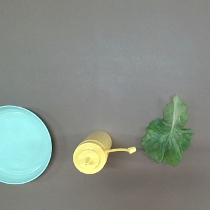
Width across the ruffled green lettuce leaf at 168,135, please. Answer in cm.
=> ~13.8 cm.
